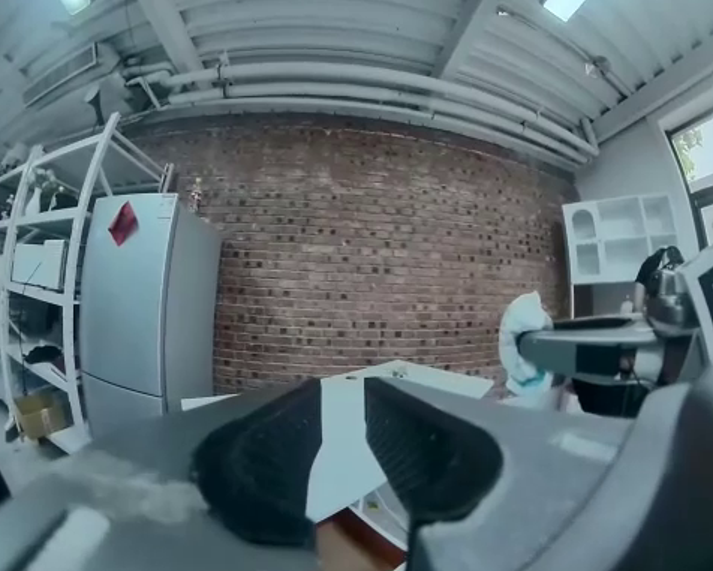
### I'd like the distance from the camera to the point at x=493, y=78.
1.20 metres

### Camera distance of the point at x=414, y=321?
1.40 metres

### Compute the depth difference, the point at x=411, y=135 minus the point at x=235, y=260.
0.21 metres

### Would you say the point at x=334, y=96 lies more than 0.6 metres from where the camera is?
yes

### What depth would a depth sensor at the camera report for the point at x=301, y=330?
1.30 metres

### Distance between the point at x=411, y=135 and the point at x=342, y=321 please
1.41 metres

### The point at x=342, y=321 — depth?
1.34 metres

